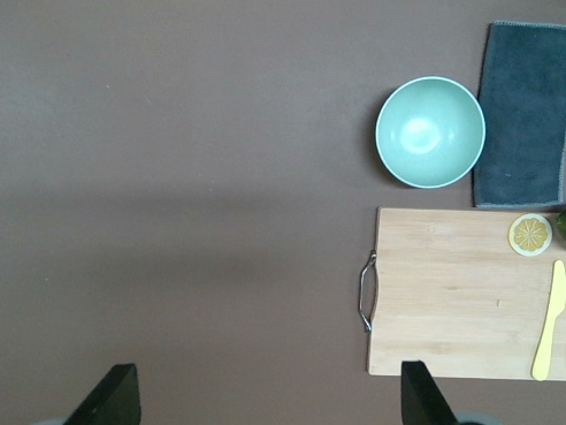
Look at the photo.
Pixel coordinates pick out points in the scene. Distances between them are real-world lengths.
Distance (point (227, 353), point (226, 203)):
21.2 centimeters
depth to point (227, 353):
63.2 centimeters
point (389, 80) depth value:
57.1 centimeters
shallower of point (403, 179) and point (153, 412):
Point (403, 179)
